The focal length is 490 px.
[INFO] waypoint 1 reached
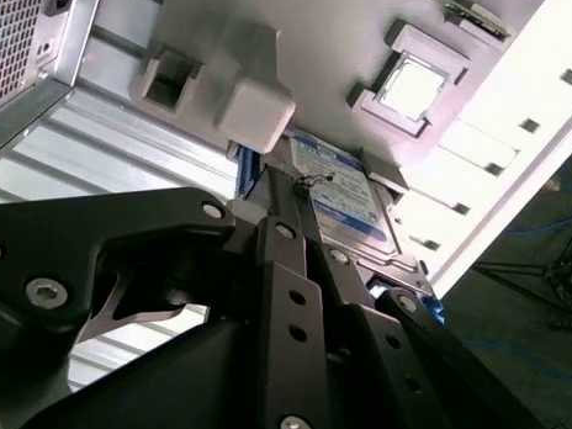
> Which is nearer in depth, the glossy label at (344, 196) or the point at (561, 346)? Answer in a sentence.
The glossy label at (344, 196) is closest.
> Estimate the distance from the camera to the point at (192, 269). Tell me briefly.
Roughly 4.5 in.
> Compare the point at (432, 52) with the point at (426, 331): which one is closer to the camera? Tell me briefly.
The point at (426, 331).
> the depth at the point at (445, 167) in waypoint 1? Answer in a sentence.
I'd estimate 15.3 in.
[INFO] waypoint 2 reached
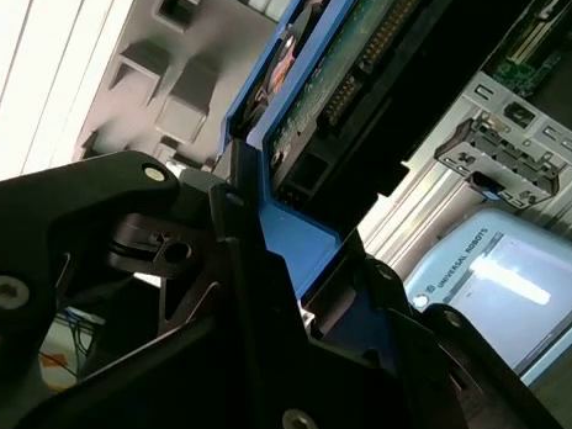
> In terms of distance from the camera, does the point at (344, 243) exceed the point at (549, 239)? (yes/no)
No.
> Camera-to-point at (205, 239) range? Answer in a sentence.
That's 4.3 in.
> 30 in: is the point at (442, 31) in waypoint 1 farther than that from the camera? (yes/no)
No.
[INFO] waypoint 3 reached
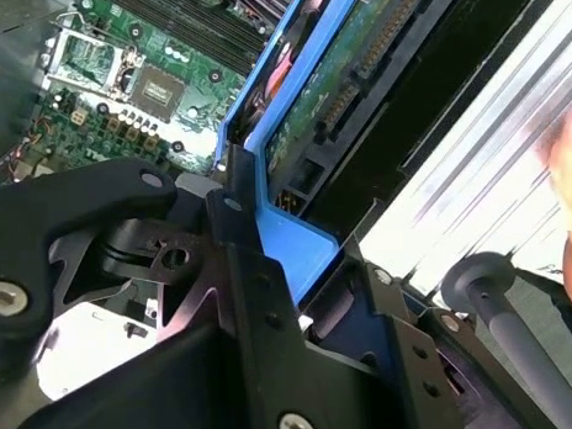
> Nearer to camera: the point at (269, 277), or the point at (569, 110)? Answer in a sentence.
The point at (269, 277) is closer.
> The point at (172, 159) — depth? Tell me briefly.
About 17.9 in.
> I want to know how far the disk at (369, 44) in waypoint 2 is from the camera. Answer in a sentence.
The disk at (369, 44) in waypoint 2 sits about 4.7 in away.
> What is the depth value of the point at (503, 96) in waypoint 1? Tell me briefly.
Looks like 14.2 in.
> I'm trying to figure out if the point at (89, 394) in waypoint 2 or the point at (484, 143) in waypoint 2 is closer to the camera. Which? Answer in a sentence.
The point at (89, 394) in waypoint 2 is closer.
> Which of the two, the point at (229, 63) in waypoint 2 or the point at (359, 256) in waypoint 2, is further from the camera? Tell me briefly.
Farther: the point at (229, 63) in waypoint 2
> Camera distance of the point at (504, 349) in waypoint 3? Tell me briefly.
20.0 in or so.
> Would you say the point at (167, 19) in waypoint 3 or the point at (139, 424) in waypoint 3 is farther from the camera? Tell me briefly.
Looks like the point at (167, 19) in waypoint 3.
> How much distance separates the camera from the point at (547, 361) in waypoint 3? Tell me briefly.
About 19.5 in from the camera.
